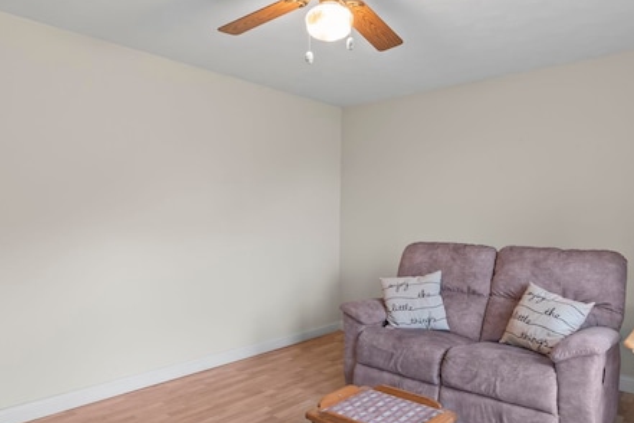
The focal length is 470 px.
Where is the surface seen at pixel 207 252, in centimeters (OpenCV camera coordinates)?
(-89, 34, 387)

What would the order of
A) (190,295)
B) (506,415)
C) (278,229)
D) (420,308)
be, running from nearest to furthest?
1. (506,415)
2. (420,308)
3. (190,295)
4. (278,229)

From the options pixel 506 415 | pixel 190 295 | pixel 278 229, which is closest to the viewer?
pixel 506 415

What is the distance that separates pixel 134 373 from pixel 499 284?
8.61ft

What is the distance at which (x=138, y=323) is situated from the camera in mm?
3435

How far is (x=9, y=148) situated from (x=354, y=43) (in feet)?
7.43

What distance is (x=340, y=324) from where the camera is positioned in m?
5.10

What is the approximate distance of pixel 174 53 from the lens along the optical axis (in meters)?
3.47

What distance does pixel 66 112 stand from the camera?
308 centimetres

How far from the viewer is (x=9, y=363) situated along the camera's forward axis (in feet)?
9.27

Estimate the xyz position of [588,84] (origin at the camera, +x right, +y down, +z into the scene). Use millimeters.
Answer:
(2031, -950, 3525)

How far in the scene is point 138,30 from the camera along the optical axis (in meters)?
3.04

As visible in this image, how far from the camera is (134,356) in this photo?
11.2 ft

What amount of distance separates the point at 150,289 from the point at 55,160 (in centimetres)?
111

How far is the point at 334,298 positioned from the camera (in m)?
5.06

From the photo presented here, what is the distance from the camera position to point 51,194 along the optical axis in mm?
3009

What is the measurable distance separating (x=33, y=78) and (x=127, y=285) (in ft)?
4.82

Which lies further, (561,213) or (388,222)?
(388,222)

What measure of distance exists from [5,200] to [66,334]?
924 millimetres

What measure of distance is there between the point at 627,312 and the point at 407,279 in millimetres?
1602

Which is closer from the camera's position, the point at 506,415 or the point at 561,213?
the point at 506,415

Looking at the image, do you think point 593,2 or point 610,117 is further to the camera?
point 610,117

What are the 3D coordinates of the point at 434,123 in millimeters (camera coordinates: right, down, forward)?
(1091, -816, 4371)
